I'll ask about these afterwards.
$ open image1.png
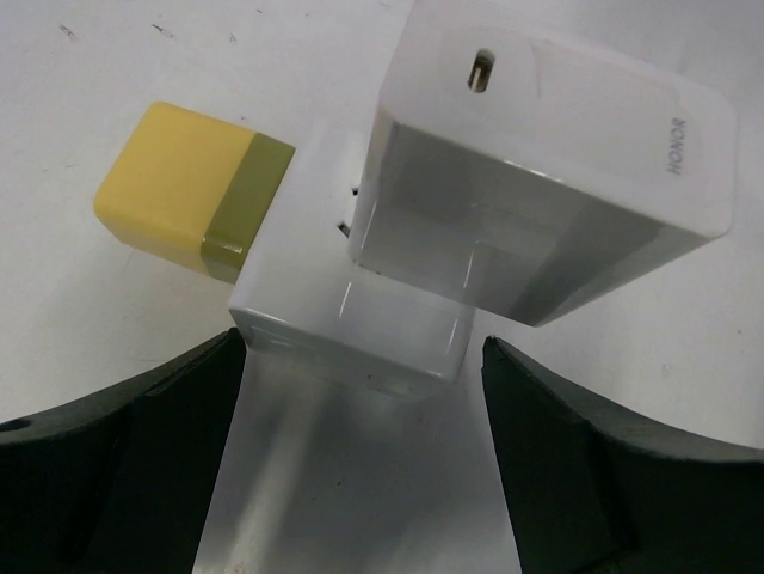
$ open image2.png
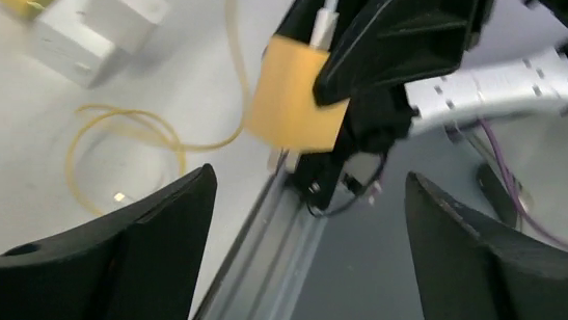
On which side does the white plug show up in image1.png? right
